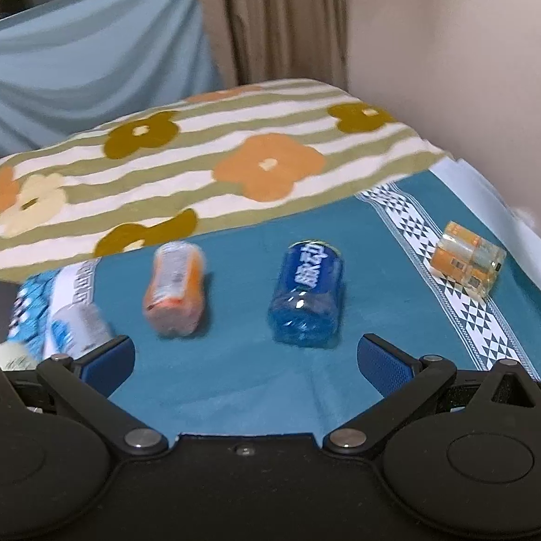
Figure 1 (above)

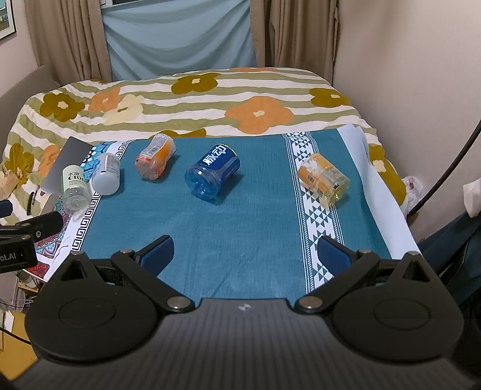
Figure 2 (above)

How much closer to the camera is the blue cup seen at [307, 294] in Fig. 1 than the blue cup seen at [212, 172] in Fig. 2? 2.3 inches
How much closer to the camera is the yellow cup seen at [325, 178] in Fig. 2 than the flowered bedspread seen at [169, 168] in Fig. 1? 22.2 inches
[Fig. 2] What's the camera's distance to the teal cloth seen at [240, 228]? around 14.0 inches
